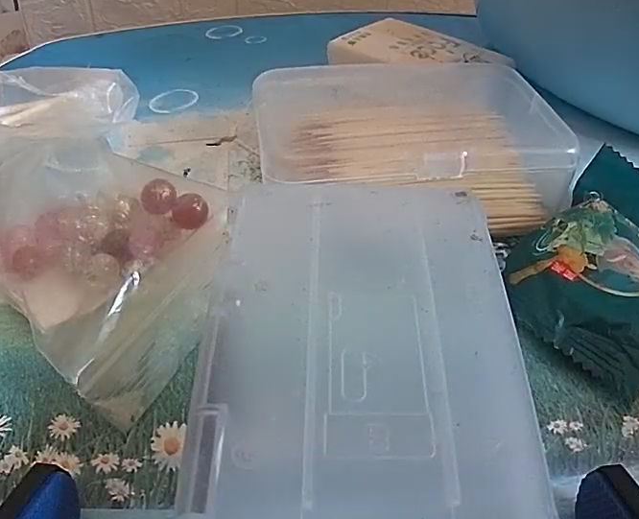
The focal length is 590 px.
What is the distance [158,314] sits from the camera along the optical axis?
149 millimetres

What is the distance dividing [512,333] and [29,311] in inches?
4.62

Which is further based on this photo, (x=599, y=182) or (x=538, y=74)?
(x=538, y=74)

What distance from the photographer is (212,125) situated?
220 millimetres

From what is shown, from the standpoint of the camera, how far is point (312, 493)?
8.2 cm

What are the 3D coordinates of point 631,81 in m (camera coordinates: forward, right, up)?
(0.193, 0.117, 0.069)

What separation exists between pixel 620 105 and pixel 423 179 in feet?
0.369

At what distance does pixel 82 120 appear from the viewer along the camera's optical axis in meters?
0.176

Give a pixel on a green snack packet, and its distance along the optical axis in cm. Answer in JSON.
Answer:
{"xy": [605, 275], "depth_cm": 14.3}

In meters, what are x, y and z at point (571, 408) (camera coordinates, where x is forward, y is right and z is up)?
(0.126, 0.059, -0.034)

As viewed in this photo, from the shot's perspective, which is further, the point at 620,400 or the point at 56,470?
the point at 620,400

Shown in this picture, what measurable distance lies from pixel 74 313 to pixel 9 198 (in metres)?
0.047

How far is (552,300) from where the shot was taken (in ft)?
0.460

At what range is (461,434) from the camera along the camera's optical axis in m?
0.089

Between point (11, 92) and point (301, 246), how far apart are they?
11.0 cm

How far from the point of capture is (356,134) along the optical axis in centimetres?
15.7

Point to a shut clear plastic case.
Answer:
[361, 419]

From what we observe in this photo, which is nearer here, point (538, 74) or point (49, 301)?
point (49, 301)

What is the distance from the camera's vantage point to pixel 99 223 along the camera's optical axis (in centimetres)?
15.5
